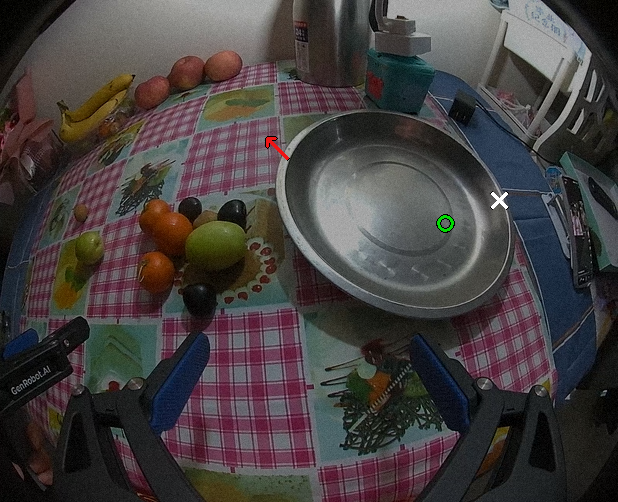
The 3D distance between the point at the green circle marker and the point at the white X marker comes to 2.8 in.
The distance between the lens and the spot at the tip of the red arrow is 10.0 in.
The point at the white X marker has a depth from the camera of 7.1 in.
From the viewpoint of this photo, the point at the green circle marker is 8.1 in away.
